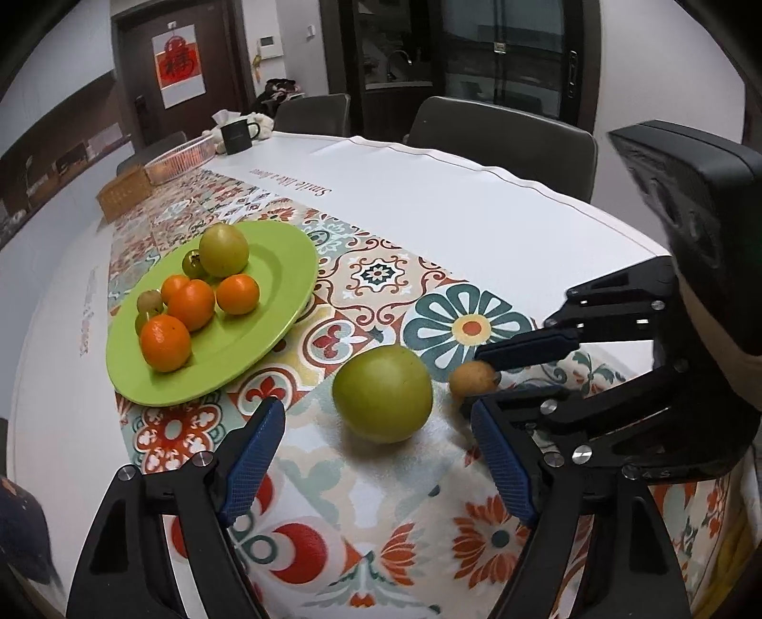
Figure out whether the white basket or the large green apple near (382,390) is nearer the camera. -> large green apple
Measure the width of the large green apple near (382,390) from the image. I need it in inches. Round it. Leave out the unit. -> 2
Could you tell me how far apart the white basket near (194,153) and the large green apple near (382,390) really are in inches? Round it. Leave out the unit. -> 35
